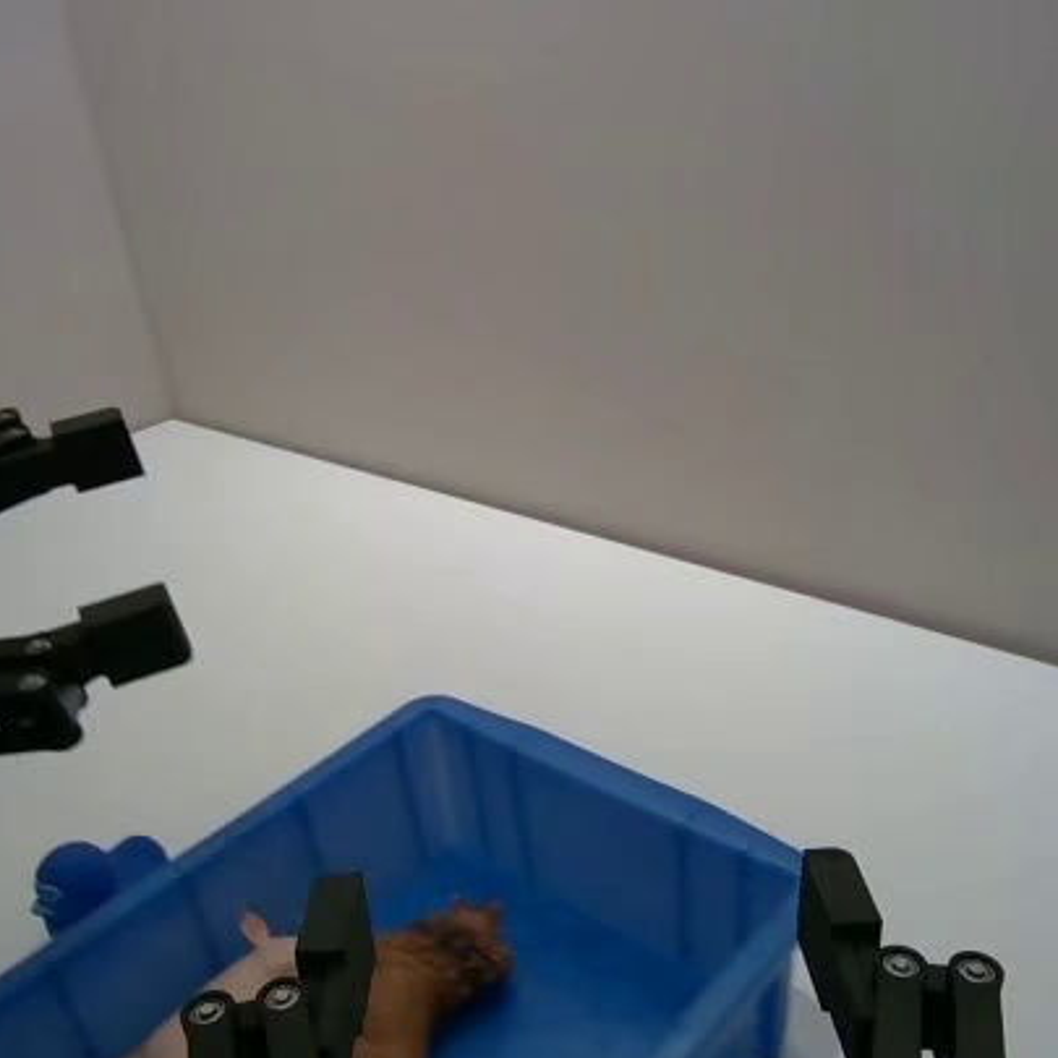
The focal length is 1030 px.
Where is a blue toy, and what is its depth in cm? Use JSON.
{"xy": [92, 876], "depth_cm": 37.8}
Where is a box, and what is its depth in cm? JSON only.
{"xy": [560, 787], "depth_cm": 36.6}
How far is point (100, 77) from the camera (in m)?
0.79
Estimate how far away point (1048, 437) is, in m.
0.46
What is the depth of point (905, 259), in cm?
47.1
